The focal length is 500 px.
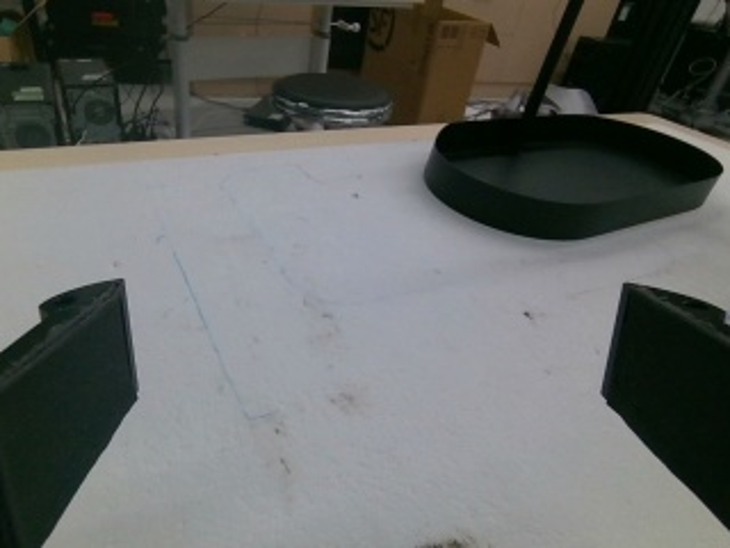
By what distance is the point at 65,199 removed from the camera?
32.2 cm

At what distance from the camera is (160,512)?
0.16m

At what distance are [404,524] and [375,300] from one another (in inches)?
5.19

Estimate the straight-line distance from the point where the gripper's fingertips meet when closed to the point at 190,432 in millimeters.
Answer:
115

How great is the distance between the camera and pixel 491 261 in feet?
1.13

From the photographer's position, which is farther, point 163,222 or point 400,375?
point 163,222

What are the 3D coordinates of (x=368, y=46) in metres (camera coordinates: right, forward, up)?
(0.011, 2.212, 1.012)

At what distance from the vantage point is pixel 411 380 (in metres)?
0.24

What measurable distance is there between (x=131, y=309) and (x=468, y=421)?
0.17 meters

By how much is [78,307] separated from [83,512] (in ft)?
0.39

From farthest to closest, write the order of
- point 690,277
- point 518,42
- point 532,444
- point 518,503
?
point 518,42 → point 690,277 → point 532,444 → point 518,503

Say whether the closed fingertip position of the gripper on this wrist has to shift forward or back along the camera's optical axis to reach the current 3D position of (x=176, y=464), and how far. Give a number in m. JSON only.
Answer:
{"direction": "forward", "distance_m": 0.063}

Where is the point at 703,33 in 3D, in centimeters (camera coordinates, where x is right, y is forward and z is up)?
(186.5, 290.9, 133.3)

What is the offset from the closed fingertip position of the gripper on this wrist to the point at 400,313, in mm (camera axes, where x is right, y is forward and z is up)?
(20, 164, -15)

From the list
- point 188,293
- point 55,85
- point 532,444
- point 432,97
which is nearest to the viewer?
point 532,444

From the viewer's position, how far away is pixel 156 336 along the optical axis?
0.752ft

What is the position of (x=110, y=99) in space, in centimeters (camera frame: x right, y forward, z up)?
(-75.9, 140.8, 52.1)

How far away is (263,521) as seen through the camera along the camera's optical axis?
0.541ft

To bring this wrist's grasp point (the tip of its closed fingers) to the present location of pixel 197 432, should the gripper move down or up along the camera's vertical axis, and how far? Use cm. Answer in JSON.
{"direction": "down", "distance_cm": 5.5}

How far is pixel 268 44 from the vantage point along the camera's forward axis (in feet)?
6.42

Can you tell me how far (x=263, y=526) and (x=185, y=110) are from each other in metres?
1.85

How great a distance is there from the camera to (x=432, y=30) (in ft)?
6.16

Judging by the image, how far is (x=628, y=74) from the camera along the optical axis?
6.831ft

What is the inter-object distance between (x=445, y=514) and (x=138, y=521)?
107 millimetres

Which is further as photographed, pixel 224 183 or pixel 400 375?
pixel 224 183

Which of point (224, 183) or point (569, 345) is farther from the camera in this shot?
point (224, 183)
